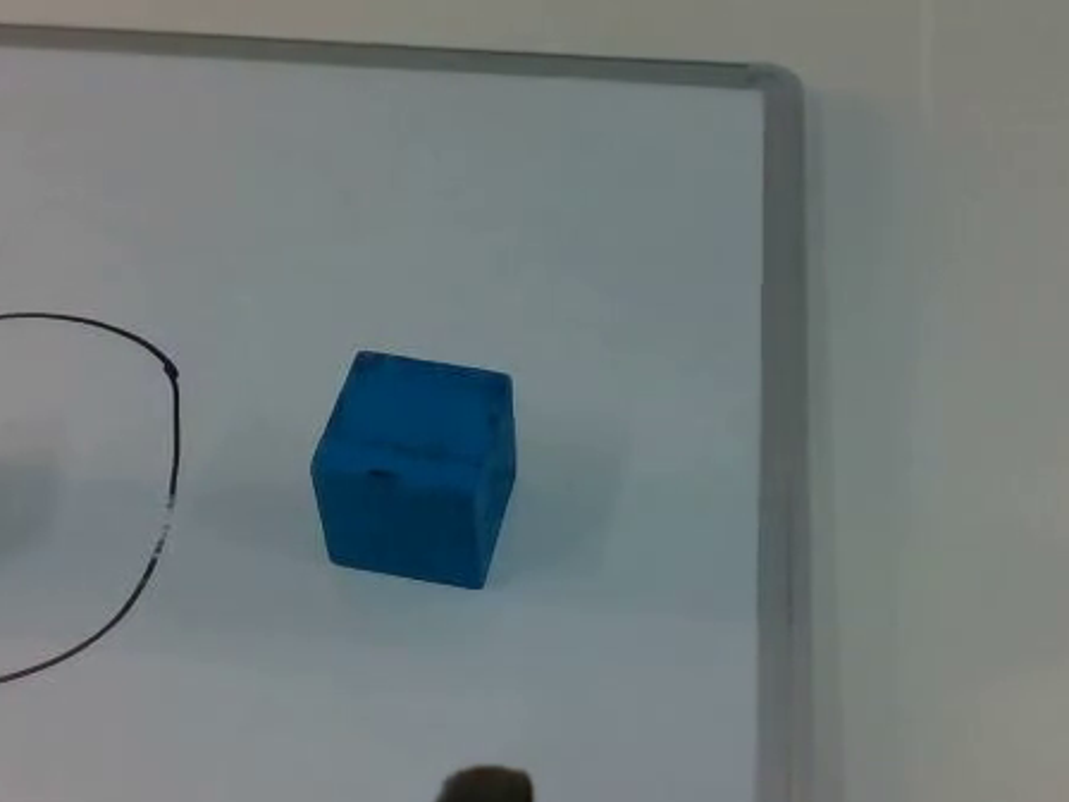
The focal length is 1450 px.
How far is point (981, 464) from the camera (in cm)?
50.1
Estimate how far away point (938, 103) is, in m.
0.631
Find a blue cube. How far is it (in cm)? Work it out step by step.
Location: (416, 449)
Edge pixels: (395, 575), (432, 363)
Apparent size = sqrt((432 - 395)**2 + (575 - 363)**2) = 215 px
Physical size ~ 6.8 cm
Depth = focal length * physical size / apparent size = 1450 * 6.8 / 215 = 45.9 cm
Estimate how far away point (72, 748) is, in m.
0.426
